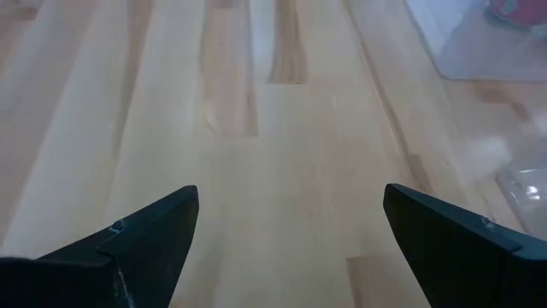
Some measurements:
Q1. How far away does the surface at [104, 114] sit from the point where this was shot?
A: 4.1 inches
B: 7.2 inches
A1. B

Q2. How far off is the surface at [363, 143] from whoever took this picture?
A: 5.1 inches
B: 7.5 inches
C: 11.1 inches
A2. B

Q3. Is the distance from the camera to the surface at [237, 284] greater than the distance to the surface at [445, 188]?
A: Yes
B: No
A3. B

Q4. What depth does the camera see the surface at [279, 287] at?
A: 2.8 inches
B: 10.8 inches
C: 5.5 inches
D: 1.5 inches
A4. C

Q5. So how far away from us is the surface at [470, 156] in this picture?
A: 7.6 inches
B: 2.1 inches
C: 4.0 inches
D: 1.1 inches
A5. A

Q6. If I'm looking through this camera, how far away is the surface at [385, 44]?
A: 21.1 inches
B: 2.1 inches
C: 9.8 inches
D: 4.6 inches
A6. C

